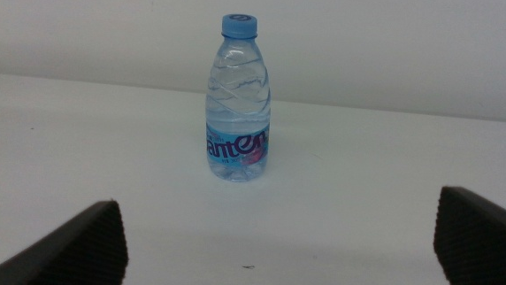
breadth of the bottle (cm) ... 6.0
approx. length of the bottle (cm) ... 16.2
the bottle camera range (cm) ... 35.8
